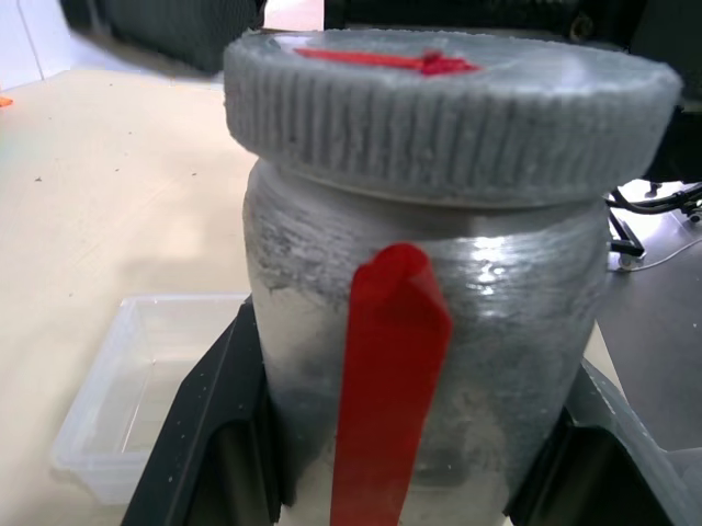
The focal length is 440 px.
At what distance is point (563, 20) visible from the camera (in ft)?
0.277

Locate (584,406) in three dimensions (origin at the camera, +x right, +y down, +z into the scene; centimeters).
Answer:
(3.4, 2.1, 6.2)

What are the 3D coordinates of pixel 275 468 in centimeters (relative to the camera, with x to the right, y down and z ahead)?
(-1.2, 3.2, 6.8)

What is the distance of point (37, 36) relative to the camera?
2.129 feet

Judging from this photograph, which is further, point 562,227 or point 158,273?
point 158,273

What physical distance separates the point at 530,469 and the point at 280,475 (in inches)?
1.52

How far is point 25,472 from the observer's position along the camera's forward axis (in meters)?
0.206

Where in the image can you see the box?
(137, 395)

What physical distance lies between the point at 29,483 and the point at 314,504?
0.212 meters

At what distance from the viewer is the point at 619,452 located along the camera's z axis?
2.27 inches

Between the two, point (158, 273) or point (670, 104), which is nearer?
point (670, 104)

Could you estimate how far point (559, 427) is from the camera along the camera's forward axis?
0.061 m

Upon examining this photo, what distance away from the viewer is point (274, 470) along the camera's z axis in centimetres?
6.7

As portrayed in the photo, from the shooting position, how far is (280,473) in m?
0.069

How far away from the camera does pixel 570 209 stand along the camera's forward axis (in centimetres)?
5.6

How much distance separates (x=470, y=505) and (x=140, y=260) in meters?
0.346

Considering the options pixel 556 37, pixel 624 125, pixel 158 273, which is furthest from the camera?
pixel 158 273

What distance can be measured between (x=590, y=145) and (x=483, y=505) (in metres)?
0.052
